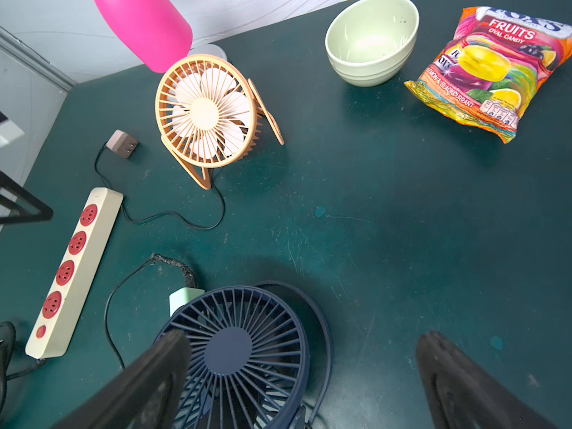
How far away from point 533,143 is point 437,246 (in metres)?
0.15

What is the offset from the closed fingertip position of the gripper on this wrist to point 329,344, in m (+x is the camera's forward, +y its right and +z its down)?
(0.156, 0.040, 0.077)

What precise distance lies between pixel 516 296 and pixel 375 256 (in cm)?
13.0

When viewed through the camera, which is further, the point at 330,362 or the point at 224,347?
the point at 330,362

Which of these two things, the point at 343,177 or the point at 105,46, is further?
the point at 105,46

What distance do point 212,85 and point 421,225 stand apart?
0.31 m

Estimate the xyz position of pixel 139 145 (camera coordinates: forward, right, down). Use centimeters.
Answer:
(51.3, -30.2, -13.4)

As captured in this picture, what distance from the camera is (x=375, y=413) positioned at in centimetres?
22.9

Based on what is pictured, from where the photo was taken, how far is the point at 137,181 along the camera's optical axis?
475 mm

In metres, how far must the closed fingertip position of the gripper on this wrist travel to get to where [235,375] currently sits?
0.12

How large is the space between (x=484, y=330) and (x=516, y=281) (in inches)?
2.12

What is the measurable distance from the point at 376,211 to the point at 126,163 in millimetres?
496

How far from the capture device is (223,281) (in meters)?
0.33

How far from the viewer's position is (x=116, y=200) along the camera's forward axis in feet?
1.45

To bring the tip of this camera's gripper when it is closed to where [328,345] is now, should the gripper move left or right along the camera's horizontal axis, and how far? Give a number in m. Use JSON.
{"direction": "right", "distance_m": 0.039}

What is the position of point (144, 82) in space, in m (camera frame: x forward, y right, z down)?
(0.596, -0.341, -0.299)

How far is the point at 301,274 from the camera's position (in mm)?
299

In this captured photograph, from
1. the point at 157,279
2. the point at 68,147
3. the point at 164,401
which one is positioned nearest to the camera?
the point at 164,401

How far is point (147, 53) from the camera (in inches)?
12.77

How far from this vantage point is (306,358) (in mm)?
199

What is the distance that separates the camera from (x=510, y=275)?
22.5 centimetres

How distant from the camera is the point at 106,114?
60.6 centimetres

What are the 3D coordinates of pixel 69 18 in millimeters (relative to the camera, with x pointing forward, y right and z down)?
(562, -491, -416)

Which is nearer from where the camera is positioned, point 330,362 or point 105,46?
point 330,362

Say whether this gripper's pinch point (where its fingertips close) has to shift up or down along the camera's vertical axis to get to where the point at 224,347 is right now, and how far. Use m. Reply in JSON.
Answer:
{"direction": "down", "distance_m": 0.053}

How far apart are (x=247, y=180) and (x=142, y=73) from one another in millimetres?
477

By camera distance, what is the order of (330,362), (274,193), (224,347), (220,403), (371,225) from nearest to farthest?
(220,403) < (224,347) < (330,362) < (371,225) < (274,193)
